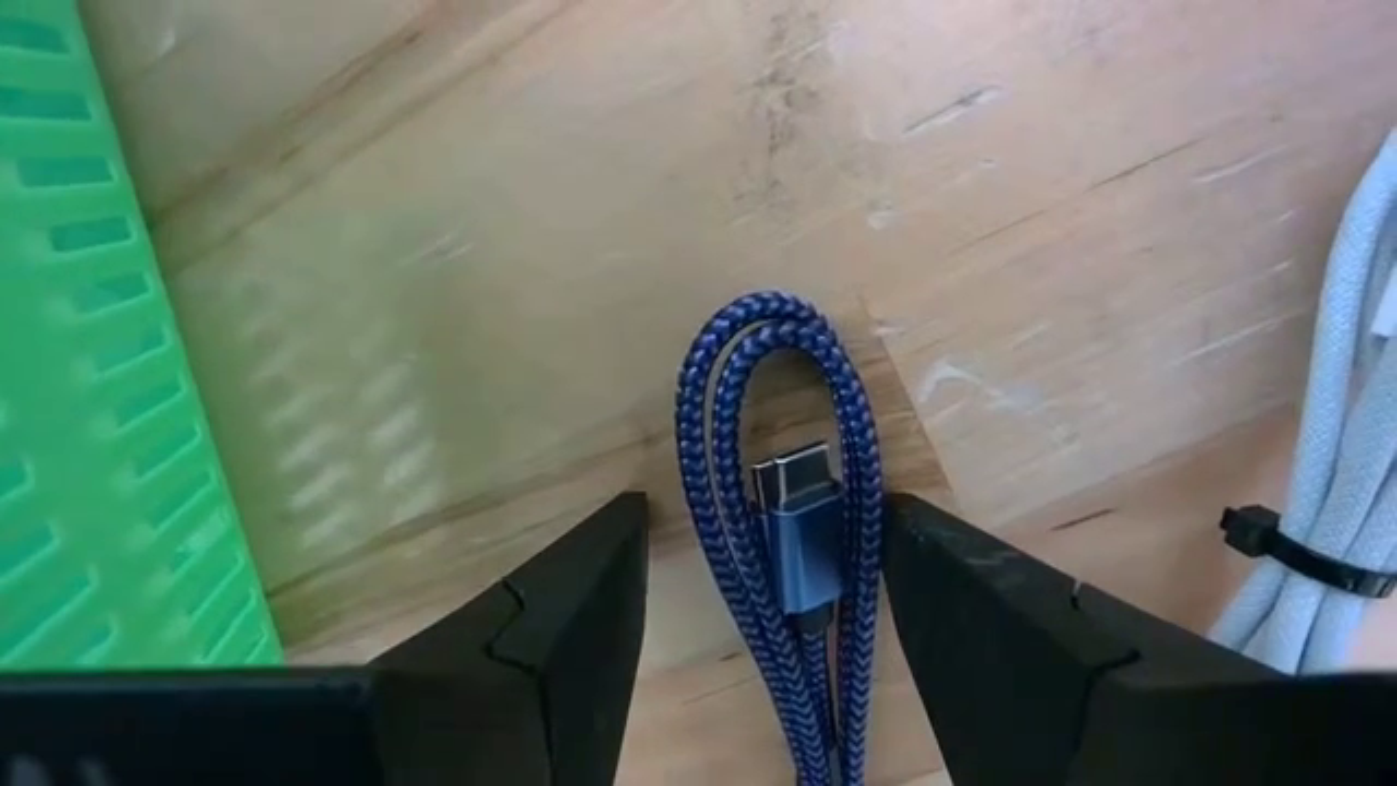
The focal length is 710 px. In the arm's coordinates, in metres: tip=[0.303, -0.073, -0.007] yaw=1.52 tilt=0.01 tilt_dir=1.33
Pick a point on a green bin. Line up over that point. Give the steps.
Green bin: at (127, 577)
Spot straight below the gripper: (769, 522)
Error right in the picture ≈ -0.081 m
Error up in the picture ≈ 0.005 m (measured parallel to the ground, though from here the point appears below the landing spot)
Picture right, in the arm's axes = (cos(yaw), sin(yaw)) = (cos(1.52), sin(1.52)) = (0.051, 0.999)
Picture up, in the arm's axes = (-sin(yaw), cos(yaw)) = (-0.999, 0.051)
Move = error right × picture right + error up × picture up = -0.081 × (0.051, 0.999) + 0.005 × (-0.999, 0.051) = (-0.009, -0.081) m
Goal = tip + move = (0.303, -0.073) + (-0.009, -0.081) = (0.294, -0.154) m
Length of the move = √((-0.009)² + (-0.081)²) = 0.081 m
Already lined up (within 0.02 m)? 0.081 ≥ 0.02, so no
